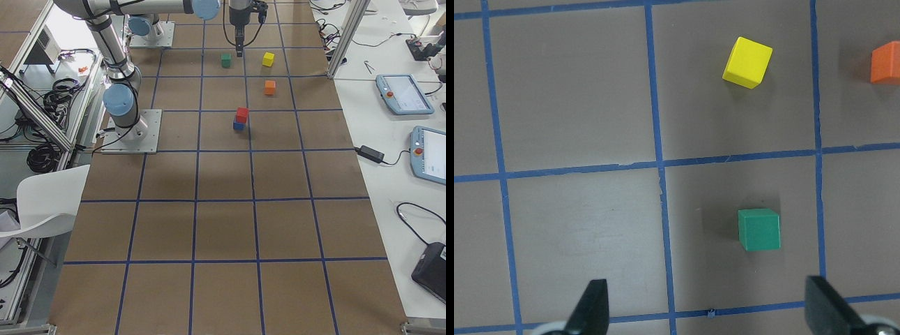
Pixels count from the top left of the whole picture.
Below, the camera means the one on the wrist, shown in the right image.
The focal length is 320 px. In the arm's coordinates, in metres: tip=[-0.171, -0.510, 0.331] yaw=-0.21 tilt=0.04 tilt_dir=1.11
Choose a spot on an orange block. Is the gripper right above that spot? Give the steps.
Orange block: pixel (887, 62)
Spot straight below the gripper: (685, 192)
Error right in the picture ≈ 0.282 m
Error up in the picture ≈ 0.183 m
Picture right, in the arm's axes = (cos(yaw), sin(yaw)) = (cos(-0.21), sin(-0.21)) = (0.978, -0.208)
Picture up, in the arm's axes = (-sin(yaw), cos(yaw)) = (0.208, 0.978)
Move = error right × picture right + error up × picture up = 0.282 × (0.978, -0.208) + 0.183 × (0.208, 0.978) = (0.314, 0.120) m
New position = tip + move = (-0.171, -0.510) + (0.314, 0.120) = (0.143, -0.390) m
Length of the move = √(0.314² + 0.120²) = 0.336 m
Lined up (within 0.02 m)? 0.336 ≥ 0.02, so no
